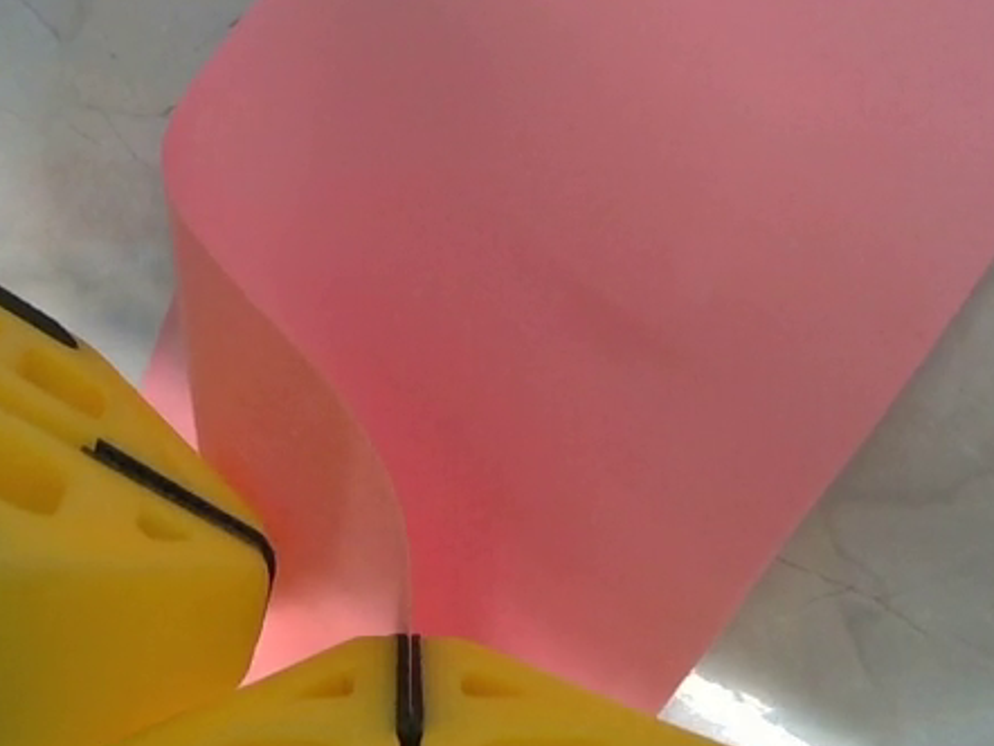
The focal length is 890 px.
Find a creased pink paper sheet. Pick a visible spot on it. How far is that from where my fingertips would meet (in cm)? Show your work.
Where the fingertips would meet: at (410, 684), depth ≈ 9.3 cm
Creased pink paper sheet: at (619, 135), depth ≈ 10.9 cm
Forward = object depth - fingertip depth = 10.9 - 9.3 = 1.6 cm
Right of the fingertips ≈ 2.6 cm
Down from the fingertips ≈ -6.2 cm
Total distance = sqrt(forward^2 + right^2 + down^2) = sqrt(1.6^2 + 2.6^2 + (-6.2)^2) = 6.9 cm
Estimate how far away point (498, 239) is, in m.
0.118
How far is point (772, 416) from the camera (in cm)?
10.4
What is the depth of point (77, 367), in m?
0.097
